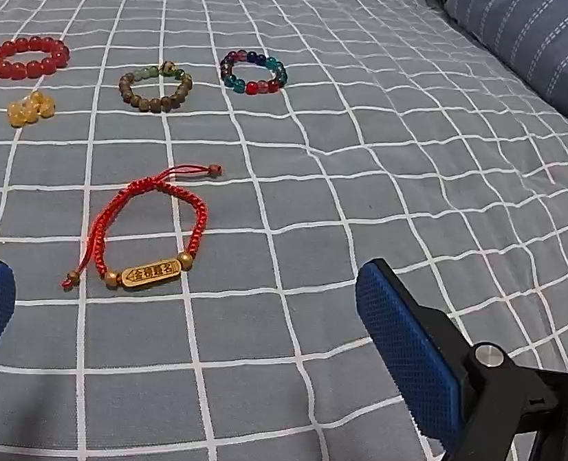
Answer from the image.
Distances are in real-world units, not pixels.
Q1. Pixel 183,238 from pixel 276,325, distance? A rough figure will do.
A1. 7 cm

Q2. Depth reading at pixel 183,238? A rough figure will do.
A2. 21 cm

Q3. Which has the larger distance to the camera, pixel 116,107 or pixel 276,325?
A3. pixel 116,107

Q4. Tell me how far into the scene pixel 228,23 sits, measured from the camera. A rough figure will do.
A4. 42 cm

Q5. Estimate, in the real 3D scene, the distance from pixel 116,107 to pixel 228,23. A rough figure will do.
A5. 21 cm

